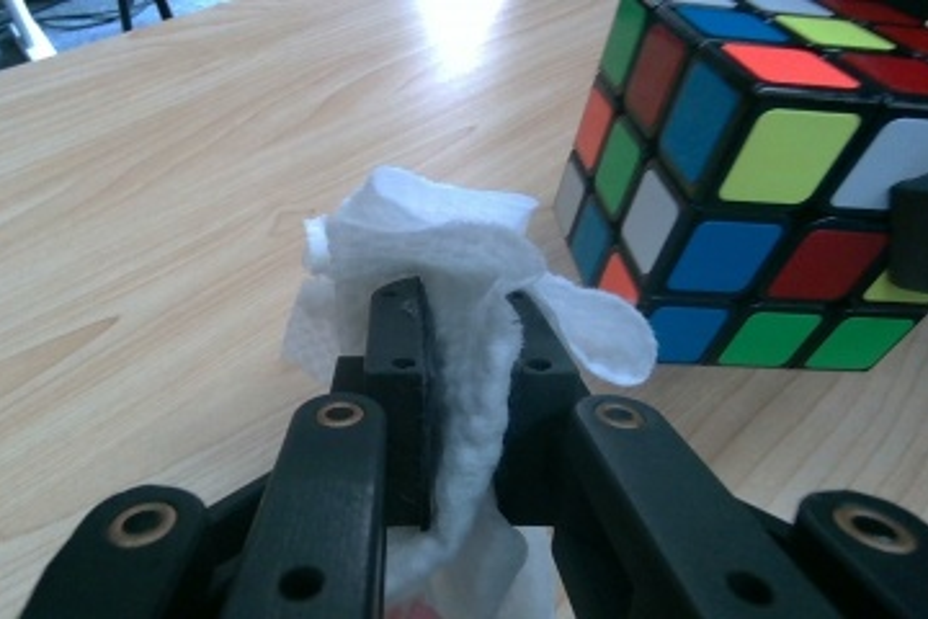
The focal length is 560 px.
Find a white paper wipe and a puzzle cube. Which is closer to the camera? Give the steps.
White paper wipe: at (372, 241), depth ≈ 9.8 cm
Puzzle cube: at (761, 122), depth ≈ 7.6 cm
Compare the depths: 7.6 < 9.8
Closer: puzzle cube
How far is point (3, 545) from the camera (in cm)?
14.9
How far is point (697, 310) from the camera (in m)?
0.104
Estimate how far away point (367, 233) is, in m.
0.098
